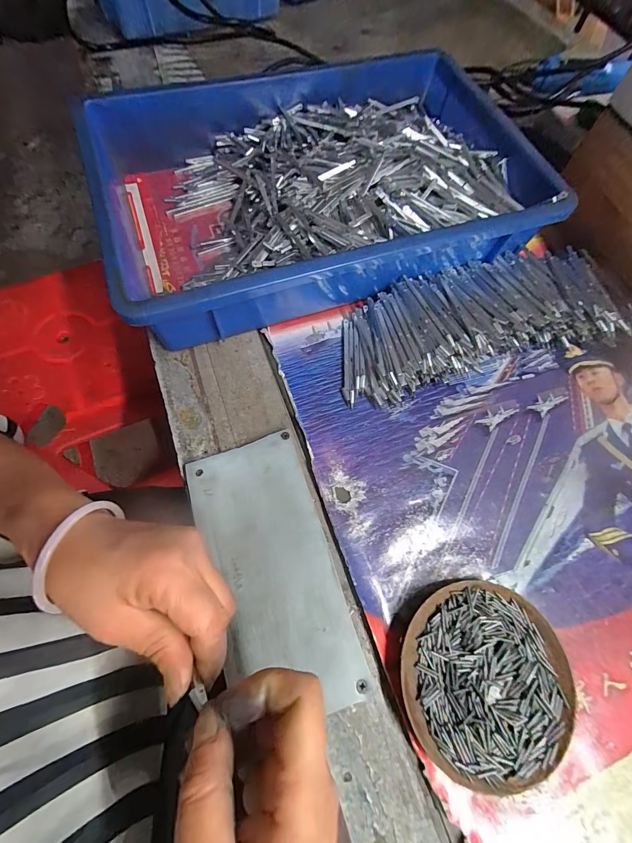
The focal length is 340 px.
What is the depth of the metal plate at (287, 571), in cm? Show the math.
Edge pixels: (242, 445), (330, 714)
Real size ≈ 21.6 cm
Apparent size = √((330 - 242)² + (714 - 445)²) = 283 px
Distance from the camera = focal length × real size / apparent size = 340 × 21.6 / 283 = 26.0 cm
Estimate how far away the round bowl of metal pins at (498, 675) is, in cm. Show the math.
Edge pixels: (484, 581), (484, 795)
Real size ≈ 15.1 cm
Apparent size = 795 - 581 = 214 px
Distance from the camera = focal length × real size / apparent size = 340 × 15.1 / 214 = 24.0 cm
